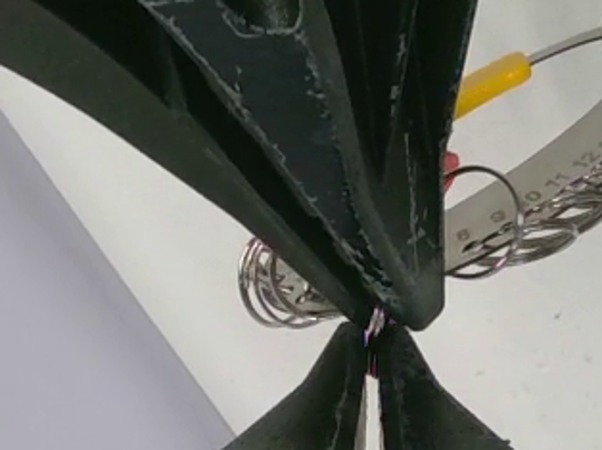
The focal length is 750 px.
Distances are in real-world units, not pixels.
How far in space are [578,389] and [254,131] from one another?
422 mm

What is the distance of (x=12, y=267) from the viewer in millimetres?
688

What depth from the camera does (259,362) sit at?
0.68m

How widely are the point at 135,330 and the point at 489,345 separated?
0.40 m

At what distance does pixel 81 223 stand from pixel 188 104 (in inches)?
26.25

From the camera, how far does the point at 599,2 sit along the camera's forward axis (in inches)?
12.41

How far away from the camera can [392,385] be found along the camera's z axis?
10.6 centimetres

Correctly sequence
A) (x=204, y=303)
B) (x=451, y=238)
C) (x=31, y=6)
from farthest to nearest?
1. (x=204, y=303)
2. (x=451, y=238)
3. (x=31, y=6)

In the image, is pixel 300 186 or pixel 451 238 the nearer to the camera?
pixel 300 186

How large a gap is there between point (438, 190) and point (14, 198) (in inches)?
24.63

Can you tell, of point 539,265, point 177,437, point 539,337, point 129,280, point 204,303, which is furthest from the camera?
point 177,437

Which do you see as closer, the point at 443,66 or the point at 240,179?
the point at 240,179

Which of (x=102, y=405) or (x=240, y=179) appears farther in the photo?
(x=102, y=405)

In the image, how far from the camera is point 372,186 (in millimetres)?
112

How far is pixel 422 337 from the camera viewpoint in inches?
20.55

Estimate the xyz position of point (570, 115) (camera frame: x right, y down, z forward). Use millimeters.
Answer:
(130, -53, 354)

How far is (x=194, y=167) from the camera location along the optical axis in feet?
0.35

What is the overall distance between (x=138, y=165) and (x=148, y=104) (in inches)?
20.40

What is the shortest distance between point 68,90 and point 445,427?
6.2 centimetres

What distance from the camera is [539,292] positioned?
43.2cm

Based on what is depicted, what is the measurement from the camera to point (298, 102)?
0.09 m

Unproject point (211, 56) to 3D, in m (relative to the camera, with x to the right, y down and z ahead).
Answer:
(-0.010, -0.019, 0.086)

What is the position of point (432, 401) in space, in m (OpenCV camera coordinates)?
(0.018, 0.024, 0.099)
